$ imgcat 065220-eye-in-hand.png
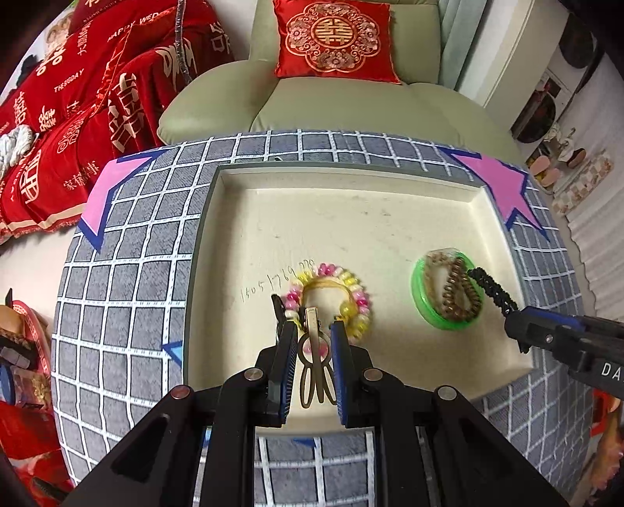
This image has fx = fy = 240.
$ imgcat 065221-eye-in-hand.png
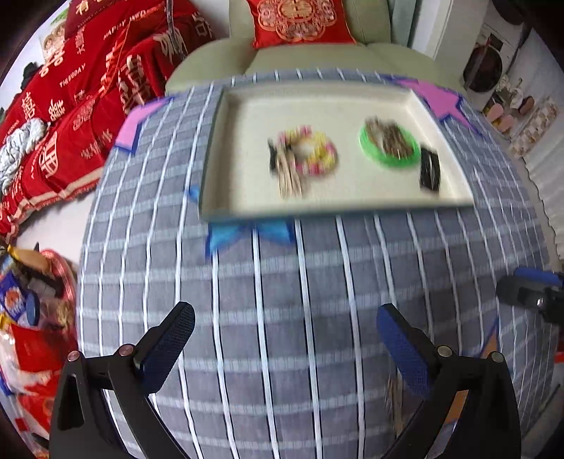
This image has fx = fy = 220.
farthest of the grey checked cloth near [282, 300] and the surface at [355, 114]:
the surface at [355, 114]
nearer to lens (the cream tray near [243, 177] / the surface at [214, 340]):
the surface at [214, 340]
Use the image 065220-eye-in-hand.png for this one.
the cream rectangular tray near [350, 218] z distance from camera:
8.5 inches
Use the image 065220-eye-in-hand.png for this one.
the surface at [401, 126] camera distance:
18.0 inches
